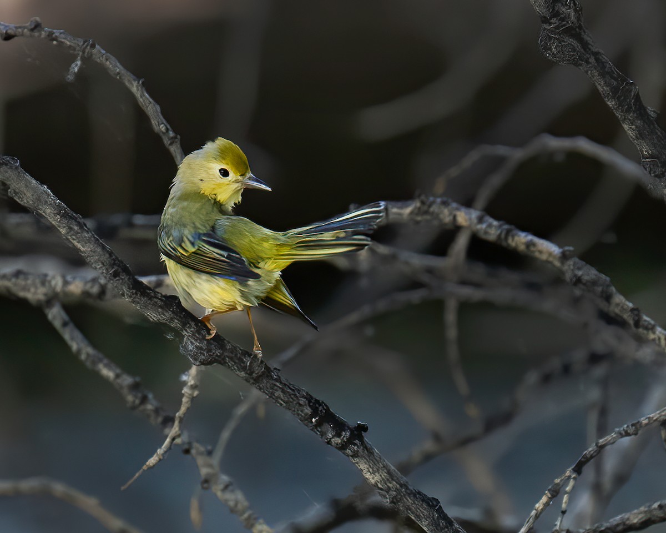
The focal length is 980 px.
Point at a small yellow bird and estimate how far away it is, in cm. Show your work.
Location: (240, 243)
Opposite edges: (162, 217), (363, 247)
Span in the image = sqrt((363 - 162)^2 + (247 - 217)^2) = 203 px
Actual span ≈ 7.8 cm
Depth = focal length * actual span / span in the image = 980 * 7.8 / 203 = 37.7 cm
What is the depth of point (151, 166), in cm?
41.8
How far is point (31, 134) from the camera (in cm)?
47.0
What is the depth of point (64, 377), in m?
0.533
